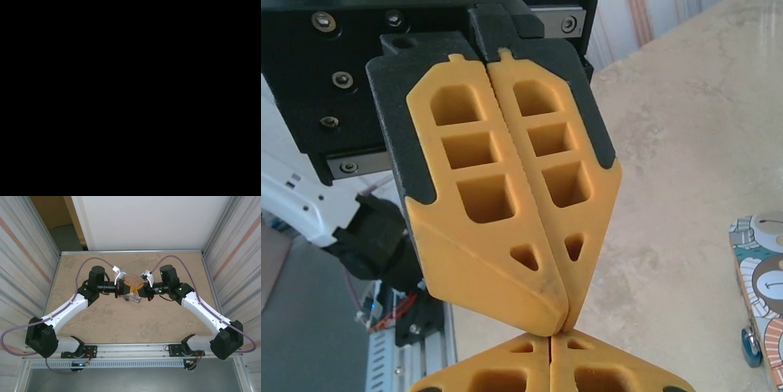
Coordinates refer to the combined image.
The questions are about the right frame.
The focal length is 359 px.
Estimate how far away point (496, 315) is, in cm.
8.6
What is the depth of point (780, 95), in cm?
45.0
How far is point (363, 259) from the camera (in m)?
0.415
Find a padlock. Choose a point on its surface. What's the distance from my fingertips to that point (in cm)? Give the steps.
Where the fingertips would meet: at (553, 346), depth ≈ 9.4 cm
Padlock: at (752, 346), depth ≈ 26.8 cm
Forward = object depth - fingertip depth = 26.8 - 9.4 = 17.4 cm
Right of the fingertips ≈ 15.2 cm
Down from the fingertips ≈ 6.4 cm
Straight-line distance = √(forward² + right² + down²) = √(17.4² + 15.2² + 6.4²) = 24.0 cm
